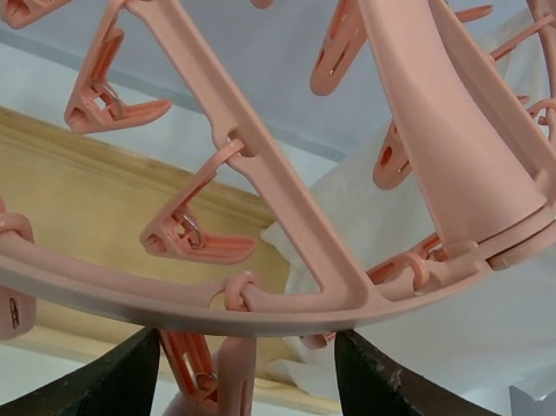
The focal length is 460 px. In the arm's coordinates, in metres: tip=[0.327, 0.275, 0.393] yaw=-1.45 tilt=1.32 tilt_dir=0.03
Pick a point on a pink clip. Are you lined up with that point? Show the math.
Pink clip: pixel (226, 249)
Going straight down, the gripper lands at: (245, 331)
Error right in the image ≈ -0.009 m
Error up in the image ≈ 0.024 m
Image right, in the arm's axes = (cos(yaw), sin(yaw)) = (cos(-1.45), sin(-1.45)) = (0.121, -0.993)
Image up, in the arm's axes = (-sin(yaw), cos(yaw)) = (0.993, 0.121)
Move = error right · image right + error up · image up = -0.009 · (0.121, -0.993) + 0.024 · (0.993, 0.121) = (0.023, 0.012) m
Goal = tip + move = (0.327, 0.275) + (0.023, 0.012) = (0.350, 0.287) m
Length of the move = √(0.023² + 0.012²) = 0.026 m
Lined up (within 0.02 m)? 0.026 ≥ 0.02, so no
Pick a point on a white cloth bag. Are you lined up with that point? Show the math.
White cloth bag: pixel (539, 323)
Going straight down, the gripper lands at: (245, 331)
Error right in the image ≈ 0.194 m
Error up in the image ≈ 0.037 m
Image right, in the arm's axes = (cos(yaw), sin(yaw)) = (cos(-1.45), sin(-1.45)) = (0.121, -0.993)
Image up, in the arm's axes = (-sin(yaw), cos(yaw)) = (0.993, 0.121)
Move = error right · image right + error up · image up = 0.194 · (0.121, -0.993) + 0.037 · (0.993, 0.121) = (0.060, -0.188) m
Goal = tip + move = (0.327, 0.275) + (0.060, -0.188) = (0.387, 0.087) m
Length of the move = √(0.060² + (-0.188)²) = 0.197 m
Lined up (within 0.02 m)? 0.197 ≥ 0.02, so no
